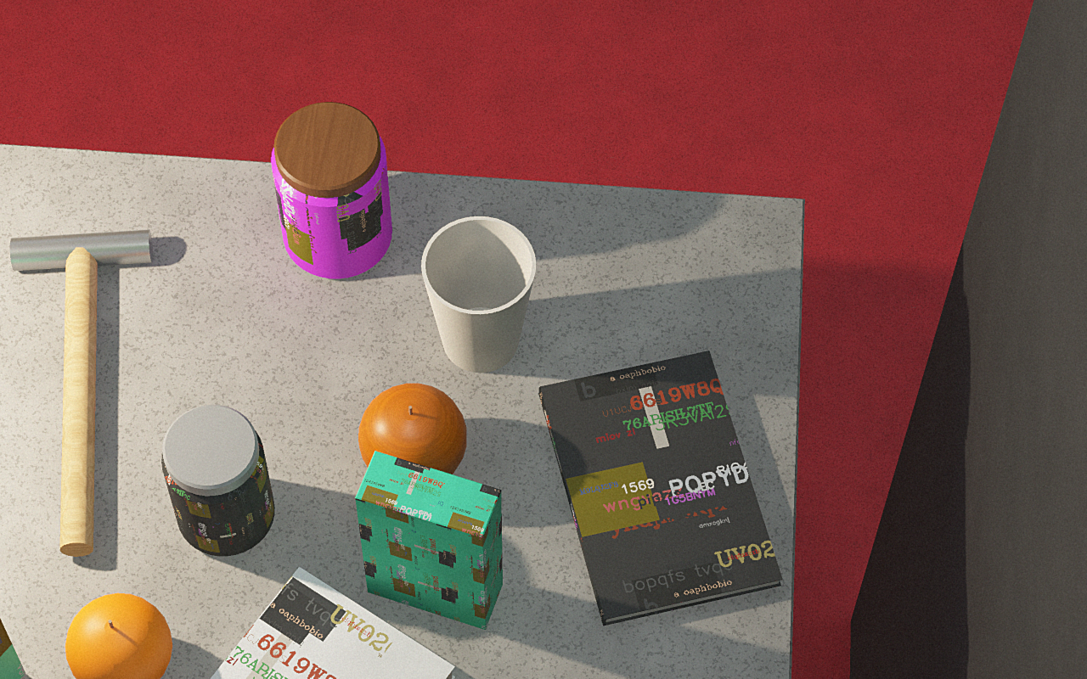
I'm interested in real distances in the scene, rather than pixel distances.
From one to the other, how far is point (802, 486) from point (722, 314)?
93.4 cm

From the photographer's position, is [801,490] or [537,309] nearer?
[537,309]

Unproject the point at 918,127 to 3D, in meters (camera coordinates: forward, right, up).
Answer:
(3.119, 0.475, 0.268)

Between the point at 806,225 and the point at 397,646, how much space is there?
4.483ft

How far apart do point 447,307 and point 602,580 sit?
23.4 cm

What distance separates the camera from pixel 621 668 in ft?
5.961

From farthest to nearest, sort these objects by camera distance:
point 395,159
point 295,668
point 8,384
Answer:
point 395,159 > point 8,384 > point 295,668

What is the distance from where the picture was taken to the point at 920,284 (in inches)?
118.28

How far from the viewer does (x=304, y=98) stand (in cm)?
313.4

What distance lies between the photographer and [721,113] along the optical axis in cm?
312.7

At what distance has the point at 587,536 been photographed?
1856 millimetres

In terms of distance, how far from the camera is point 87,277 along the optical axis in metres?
1.952

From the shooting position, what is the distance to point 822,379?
2938mm

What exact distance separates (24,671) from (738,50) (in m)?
1.629

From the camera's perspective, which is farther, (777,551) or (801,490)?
(801,490)

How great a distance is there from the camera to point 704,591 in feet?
6.020

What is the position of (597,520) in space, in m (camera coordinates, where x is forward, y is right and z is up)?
(1.863, 0.041, -0.137)
